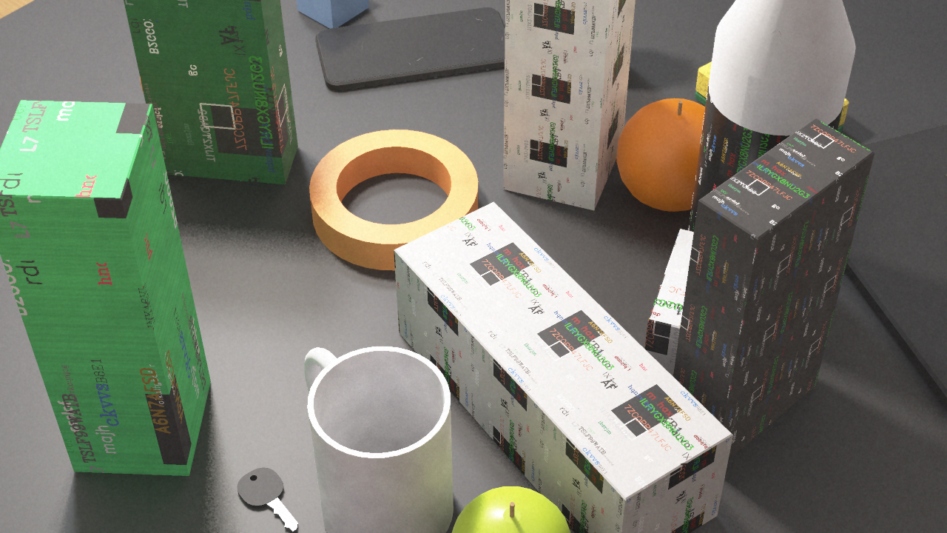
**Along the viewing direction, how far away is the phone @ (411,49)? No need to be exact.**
Its depth is about 43 inches.

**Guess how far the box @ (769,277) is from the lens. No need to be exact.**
Depth: 29 inches.

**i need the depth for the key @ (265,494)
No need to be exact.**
Somewhere near 32 inches.

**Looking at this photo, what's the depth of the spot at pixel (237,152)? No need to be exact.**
Around 39 inches.

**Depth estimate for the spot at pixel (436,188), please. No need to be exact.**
About 39 inches.

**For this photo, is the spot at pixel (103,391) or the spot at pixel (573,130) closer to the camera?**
The spot at pixel (103,391) is in front.

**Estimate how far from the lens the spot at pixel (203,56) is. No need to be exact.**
About 36 inches from the camera.

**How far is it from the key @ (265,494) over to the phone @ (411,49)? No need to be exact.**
Close to 16 inches.

